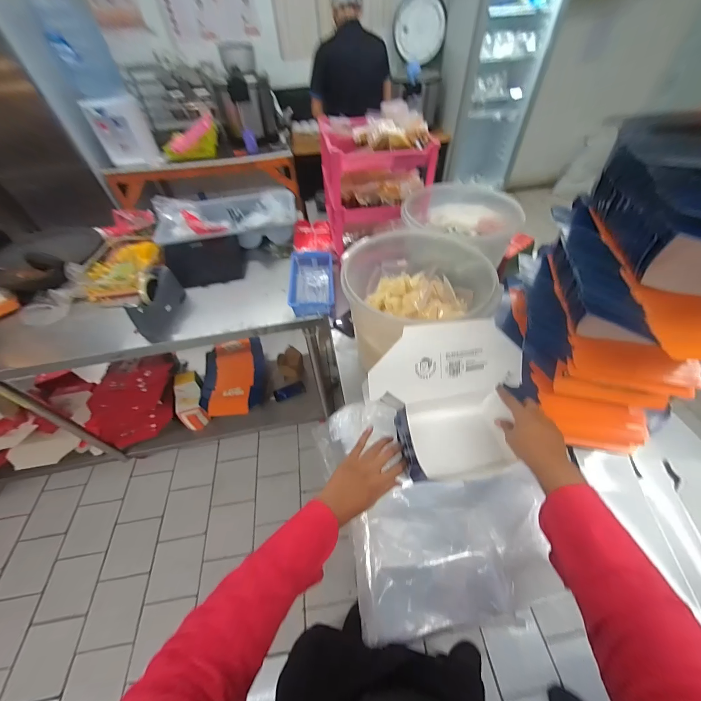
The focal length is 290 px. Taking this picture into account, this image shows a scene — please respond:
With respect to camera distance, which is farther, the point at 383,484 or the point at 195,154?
the point at 195,154

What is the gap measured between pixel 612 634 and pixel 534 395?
0.34 meters

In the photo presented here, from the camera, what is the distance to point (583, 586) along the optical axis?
317 mm

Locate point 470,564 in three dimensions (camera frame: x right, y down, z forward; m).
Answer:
(0.178, 0.318, 0.437)

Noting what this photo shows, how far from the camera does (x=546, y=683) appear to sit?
887mm

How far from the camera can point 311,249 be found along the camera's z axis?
1.02m

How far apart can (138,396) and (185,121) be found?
1750 mm

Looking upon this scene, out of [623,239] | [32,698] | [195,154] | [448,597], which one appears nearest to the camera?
[623,239]

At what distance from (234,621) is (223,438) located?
47.41 inches

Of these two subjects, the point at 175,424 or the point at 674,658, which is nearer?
the point at 674,658

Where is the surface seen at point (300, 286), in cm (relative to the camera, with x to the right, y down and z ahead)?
(-15.9, -20.3, 93.8)

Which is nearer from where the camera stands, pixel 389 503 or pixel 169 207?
pixel 389 503

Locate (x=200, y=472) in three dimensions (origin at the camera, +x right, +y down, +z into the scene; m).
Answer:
(-0.679, 0.551, 1.329)

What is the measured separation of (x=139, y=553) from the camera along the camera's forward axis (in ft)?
3.80

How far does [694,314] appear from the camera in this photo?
0.35 m

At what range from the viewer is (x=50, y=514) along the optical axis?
3.996ft

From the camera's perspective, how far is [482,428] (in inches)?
21.18

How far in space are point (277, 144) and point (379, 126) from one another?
1397 mm

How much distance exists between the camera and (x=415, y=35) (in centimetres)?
184.7

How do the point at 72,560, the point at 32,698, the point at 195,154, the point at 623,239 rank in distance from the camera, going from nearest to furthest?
the point at 623,239 → the point at 32,698 → the point at 72,560 → the point at 195,154

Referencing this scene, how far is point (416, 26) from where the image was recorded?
5.959 feet

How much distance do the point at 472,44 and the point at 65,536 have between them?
9.987ft

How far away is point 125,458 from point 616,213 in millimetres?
1730
